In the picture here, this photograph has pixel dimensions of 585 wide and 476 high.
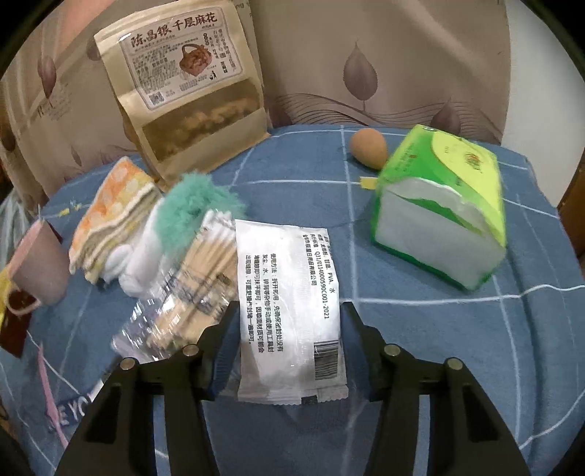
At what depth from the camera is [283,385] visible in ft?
0.306

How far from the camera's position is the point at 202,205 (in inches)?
6.20

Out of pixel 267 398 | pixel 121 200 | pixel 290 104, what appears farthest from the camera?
pixel 290 104

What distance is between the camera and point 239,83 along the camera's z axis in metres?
0.222

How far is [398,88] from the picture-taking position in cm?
24.2

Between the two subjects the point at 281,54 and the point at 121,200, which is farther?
the point at 281,54

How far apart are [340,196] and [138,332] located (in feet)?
0.634

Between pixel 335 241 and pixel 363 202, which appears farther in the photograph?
pixel 363 202

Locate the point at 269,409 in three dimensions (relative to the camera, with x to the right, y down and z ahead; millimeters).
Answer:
(-12, 87, 99)

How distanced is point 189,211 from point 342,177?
0.489 feet

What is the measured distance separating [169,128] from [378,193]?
21.8 centimetres

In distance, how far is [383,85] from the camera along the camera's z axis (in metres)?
0.247

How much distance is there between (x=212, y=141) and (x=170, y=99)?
7.8cm

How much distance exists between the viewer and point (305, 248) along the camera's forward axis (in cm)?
12.5

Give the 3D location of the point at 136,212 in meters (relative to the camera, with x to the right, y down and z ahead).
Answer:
(-0.138, -0.032, 0.166)

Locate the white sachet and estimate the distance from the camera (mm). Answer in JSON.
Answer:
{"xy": [289, 308], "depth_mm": 105}

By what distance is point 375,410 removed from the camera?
0.092 metres

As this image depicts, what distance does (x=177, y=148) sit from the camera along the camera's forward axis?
211mm
